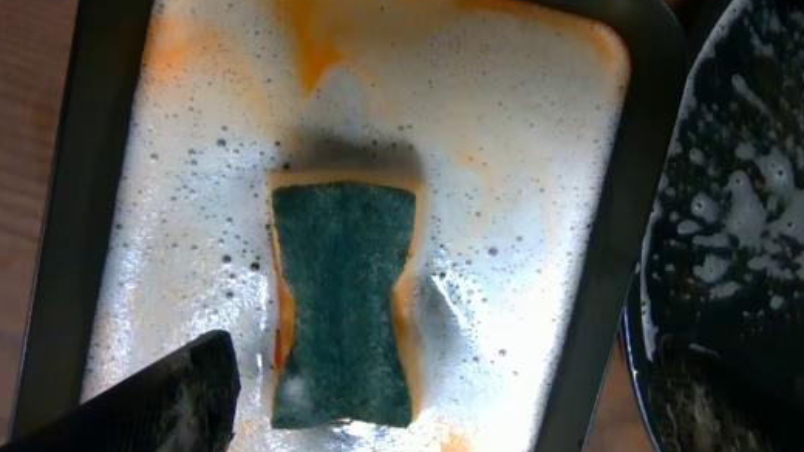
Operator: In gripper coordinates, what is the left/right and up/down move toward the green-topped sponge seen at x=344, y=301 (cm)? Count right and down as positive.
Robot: [-3.4, 3.9]
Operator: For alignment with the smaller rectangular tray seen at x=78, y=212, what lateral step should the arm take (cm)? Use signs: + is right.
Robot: -12.7
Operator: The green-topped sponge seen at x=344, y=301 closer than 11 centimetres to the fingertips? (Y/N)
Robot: Y
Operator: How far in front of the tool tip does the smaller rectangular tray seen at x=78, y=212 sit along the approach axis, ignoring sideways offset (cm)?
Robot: 8.0
